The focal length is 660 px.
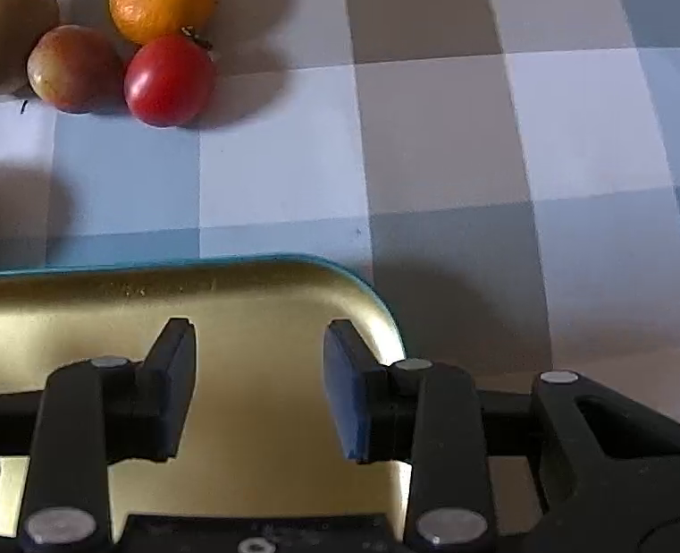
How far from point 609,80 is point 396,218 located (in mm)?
114

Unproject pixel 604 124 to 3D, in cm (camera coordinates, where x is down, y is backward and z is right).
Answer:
(-6.0, -26.0, 11.3)

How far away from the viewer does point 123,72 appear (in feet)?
0.826

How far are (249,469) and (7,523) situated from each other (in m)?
0.091

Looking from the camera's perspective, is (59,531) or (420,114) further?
(420,114)

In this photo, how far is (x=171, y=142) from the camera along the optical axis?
26.2cm

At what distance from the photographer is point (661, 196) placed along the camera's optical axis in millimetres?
253

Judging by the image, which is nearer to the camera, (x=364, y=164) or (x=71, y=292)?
(x=71, y=292)

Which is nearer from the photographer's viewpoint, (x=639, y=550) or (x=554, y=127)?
(x=639, y=550)

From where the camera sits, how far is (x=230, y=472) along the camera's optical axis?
0.234m

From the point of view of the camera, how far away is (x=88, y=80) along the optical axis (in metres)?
0.241

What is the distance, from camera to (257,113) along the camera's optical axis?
0.866 feet

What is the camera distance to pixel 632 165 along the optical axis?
0.256 metres

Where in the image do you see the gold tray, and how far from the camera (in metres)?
(65,319), 0.242 metres

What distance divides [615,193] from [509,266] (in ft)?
0.181

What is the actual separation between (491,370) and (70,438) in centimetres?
19.0

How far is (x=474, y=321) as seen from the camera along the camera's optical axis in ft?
0.804

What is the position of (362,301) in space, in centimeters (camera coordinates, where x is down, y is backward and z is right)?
(0.9, -23.0, 0.8)
